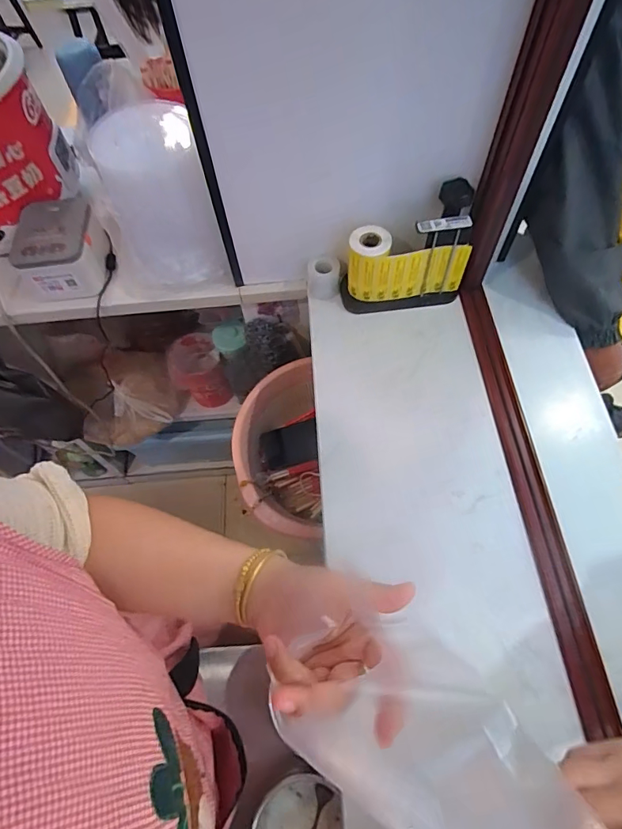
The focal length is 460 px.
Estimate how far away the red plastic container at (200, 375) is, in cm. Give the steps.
Opposite edges: (186, 335), (213, 409)
Physical size ≈ 19.3 cm
Apparent size = sqrt((213 - 186)^2 + (409 - 335)^2) = 79 px
Depth = focal length * physical size / apparent size = 460 * 19.3 / 79 = 112.4 cm
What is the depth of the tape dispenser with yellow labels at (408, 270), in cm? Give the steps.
Opposite edges: (444, 181), (444, 304)
Physical size ≈ 17.8 cm
Apparent size = 304 - 181 = 123 px
Depth = focal length * physical size / apparent size = 460 * 17.8 / 123 = 66.6 cm
